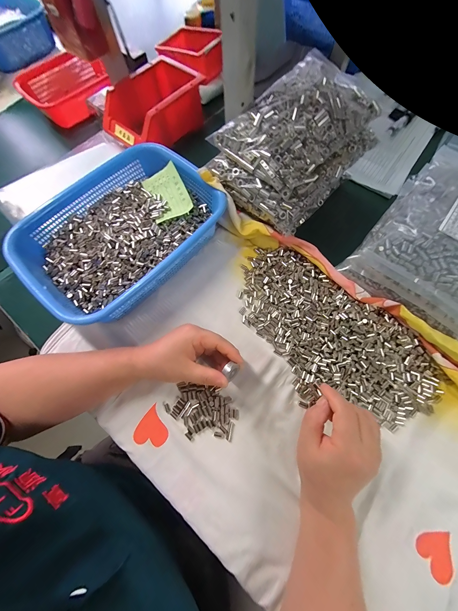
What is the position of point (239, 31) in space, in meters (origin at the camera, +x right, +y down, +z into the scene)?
(0.012, -0.299, 0.251)

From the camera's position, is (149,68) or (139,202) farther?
(149,68)

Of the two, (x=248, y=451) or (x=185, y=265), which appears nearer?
(x=248, y=451)

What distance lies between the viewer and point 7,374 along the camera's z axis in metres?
0.267

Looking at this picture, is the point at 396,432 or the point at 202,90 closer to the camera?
the point at 396,432

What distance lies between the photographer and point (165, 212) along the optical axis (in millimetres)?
371

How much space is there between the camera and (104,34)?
0.368m

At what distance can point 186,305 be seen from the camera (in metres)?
0.360

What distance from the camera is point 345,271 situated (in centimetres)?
34.5

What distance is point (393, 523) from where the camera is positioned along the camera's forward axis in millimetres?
263

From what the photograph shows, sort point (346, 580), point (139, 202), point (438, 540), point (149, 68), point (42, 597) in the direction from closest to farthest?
point (42, 597)
point (346, 580)
point (438, 540)
point (139, 202)
point (149, 68)

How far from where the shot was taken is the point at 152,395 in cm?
31.1

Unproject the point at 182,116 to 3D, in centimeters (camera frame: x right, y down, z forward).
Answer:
(-8.8, -35.8, 43.4)

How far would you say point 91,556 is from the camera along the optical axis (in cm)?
17.6

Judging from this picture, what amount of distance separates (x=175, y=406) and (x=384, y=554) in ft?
0.929

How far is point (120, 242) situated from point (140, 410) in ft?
0.793

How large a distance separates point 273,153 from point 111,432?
41.4 centimetres

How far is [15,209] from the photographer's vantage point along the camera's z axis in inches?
15.60

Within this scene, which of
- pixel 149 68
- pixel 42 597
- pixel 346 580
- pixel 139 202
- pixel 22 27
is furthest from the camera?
pixel 22 27

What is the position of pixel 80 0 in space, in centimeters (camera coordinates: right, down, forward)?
(-20.3, -41.7, 31.4)

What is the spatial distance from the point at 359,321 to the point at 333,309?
0.122 ft

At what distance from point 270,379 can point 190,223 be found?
0.881 feet

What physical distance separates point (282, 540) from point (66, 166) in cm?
67.1
